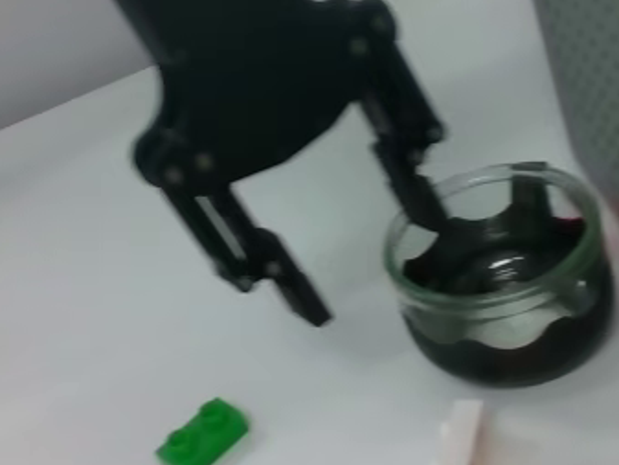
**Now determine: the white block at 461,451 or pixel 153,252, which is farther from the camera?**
pixel 153,252

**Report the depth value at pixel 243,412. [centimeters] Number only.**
41.5

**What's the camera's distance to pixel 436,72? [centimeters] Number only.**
56.3

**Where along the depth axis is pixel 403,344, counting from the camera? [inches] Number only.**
16.3

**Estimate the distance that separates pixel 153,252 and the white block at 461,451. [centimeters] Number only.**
21.6

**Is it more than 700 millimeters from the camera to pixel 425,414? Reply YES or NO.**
NO

